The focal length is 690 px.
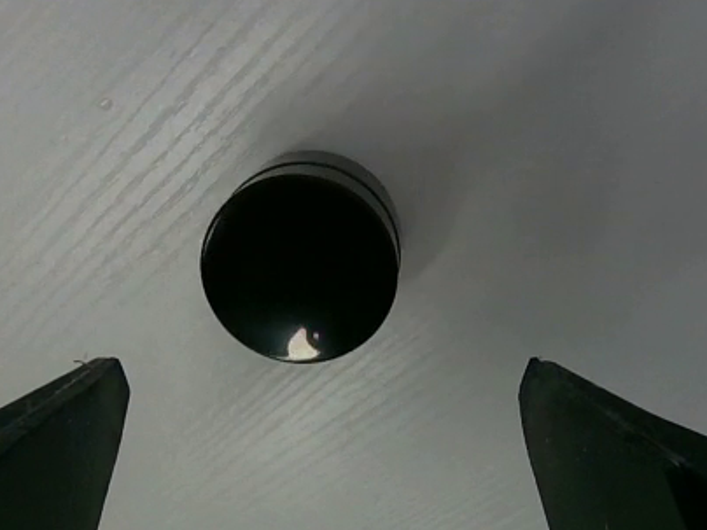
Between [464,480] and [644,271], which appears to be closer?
[644,271]

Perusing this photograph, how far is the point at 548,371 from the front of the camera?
0.134 metres

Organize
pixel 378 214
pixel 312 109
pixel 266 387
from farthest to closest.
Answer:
pixel 266 387
pixel 312 109
pixel 378 214

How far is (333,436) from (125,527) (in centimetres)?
7.8

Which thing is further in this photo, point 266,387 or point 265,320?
point 266,387

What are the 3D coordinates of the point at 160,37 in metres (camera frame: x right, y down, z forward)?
(-0.048, -0.057, 0.171)

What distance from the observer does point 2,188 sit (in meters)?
0.185

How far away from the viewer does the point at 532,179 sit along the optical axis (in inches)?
6.95

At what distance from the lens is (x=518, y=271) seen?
184mm

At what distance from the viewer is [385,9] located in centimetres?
16.6

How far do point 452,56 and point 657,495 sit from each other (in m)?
0.114

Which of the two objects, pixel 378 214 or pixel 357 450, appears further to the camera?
pixel 357 450

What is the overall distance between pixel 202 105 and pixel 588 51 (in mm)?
95

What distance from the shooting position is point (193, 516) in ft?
0.704

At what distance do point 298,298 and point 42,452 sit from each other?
6.6 cm

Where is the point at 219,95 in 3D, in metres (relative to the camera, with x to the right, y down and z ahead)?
(-0.034, -0.043, 0.174)

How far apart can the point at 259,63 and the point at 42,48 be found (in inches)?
2.23

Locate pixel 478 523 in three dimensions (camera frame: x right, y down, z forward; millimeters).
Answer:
(38, 79, 209)

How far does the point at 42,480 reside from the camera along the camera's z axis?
0.342ft

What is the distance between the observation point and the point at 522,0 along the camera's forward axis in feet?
0.538

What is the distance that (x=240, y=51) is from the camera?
17.1 centimetres

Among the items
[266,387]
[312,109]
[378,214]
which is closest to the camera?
[378,214]

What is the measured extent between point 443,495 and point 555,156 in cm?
10.4
